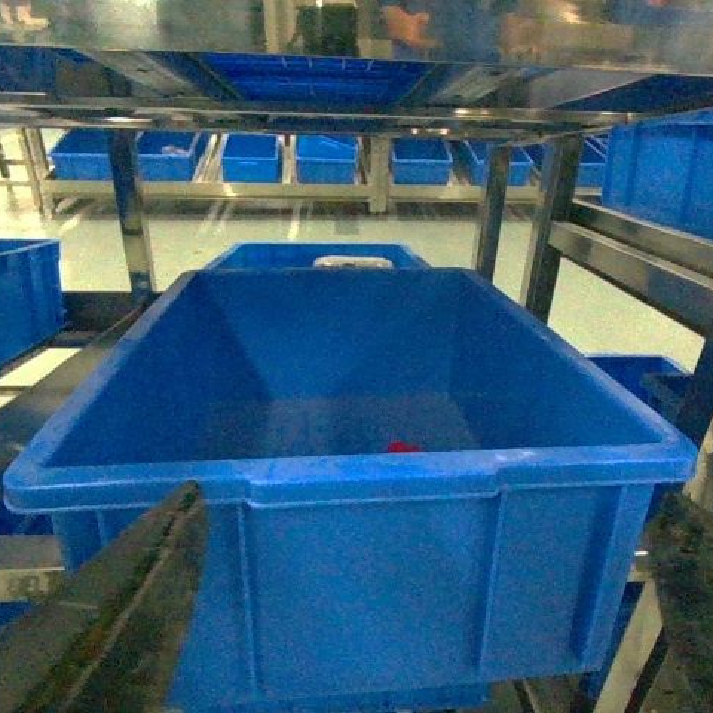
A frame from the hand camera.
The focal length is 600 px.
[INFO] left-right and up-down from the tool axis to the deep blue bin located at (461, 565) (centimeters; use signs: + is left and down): [-3.5, +18.1]
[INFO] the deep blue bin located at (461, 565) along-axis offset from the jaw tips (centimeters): 14.8
